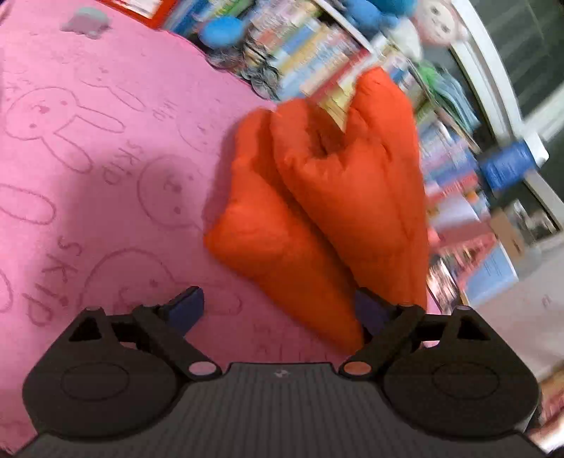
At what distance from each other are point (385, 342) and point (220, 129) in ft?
0.943

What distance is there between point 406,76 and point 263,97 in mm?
348

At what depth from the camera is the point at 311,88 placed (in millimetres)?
500

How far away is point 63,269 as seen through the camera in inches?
4.13

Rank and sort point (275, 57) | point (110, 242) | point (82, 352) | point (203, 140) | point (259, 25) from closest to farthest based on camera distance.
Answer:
1. point (82, 352)
2. point (110, 242)
3. point (203, 140)
4. point (259, 25)
5. point (275, 57)

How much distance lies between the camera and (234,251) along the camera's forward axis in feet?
0.562

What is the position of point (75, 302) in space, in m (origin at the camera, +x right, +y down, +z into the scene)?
(-0.106, 0.038, 0.102)

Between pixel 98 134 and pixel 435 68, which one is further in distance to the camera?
pixel 435 68

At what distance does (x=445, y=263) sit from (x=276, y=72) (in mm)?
622

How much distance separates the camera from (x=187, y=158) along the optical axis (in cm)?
22.3

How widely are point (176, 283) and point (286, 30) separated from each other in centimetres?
50.1

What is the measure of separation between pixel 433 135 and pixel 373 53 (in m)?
0.255

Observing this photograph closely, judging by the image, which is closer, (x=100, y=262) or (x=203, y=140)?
(x=100, y=262)

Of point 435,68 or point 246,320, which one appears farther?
point 435,68

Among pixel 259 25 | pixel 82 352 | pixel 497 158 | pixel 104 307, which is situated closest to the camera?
pixel 82 352

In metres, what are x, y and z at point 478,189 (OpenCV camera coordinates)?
(0.610, -0.121, 0.640)

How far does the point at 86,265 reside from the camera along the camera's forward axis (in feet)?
0.381

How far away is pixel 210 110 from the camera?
0.303m

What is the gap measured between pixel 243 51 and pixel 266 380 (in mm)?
524

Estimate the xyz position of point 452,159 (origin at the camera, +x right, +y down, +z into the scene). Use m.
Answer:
(0.481, -0.195, 0.610)

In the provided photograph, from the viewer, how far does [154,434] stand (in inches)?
1.39

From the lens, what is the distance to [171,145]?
8.53 inches

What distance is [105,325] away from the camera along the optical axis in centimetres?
6.9
